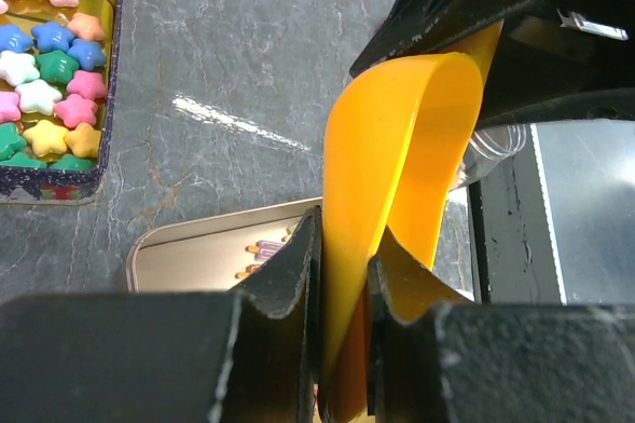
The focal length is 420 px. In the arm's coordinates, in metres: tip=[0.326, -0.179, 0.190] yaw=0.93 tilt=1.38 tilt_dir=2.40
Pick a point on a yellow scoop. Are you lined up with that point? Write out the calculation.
Yellow scoop: pixel (399, 153)
Where the gripper would land if lowered straight down: (222, 298)
Offset right in the picture ≈ -0.009 m (measured in the arm's xy plane; from this camera angle, the point appears right of the landing spot)
Offset up in the picture ≈ 0.001 m
Picture right, in the arm's axes = (cos(yaw), sin(yaw)) = (cos(0.93), sin(0.93)) = (0.598, 0.802)
Picture up, in the arm's axes = (-sin(yaw), cos(yaw)) = (-0.802, 0.598)
Move = offset right × picture right + offset up × picture up = -0.009 × (0.598, 0.802) + 0.001 × (-0.802, 0.598) = (-0.006, -0.007) m
New position = tip + move = (0.326, -0.179) + (-0.006, -0.007) = (0.320, -0.186) m
Distance to move = √((-0.006)² + (-0.007)²) = 0.009 m
Lined up (within 0.02 m)? 0.009 < 0.02, so yes
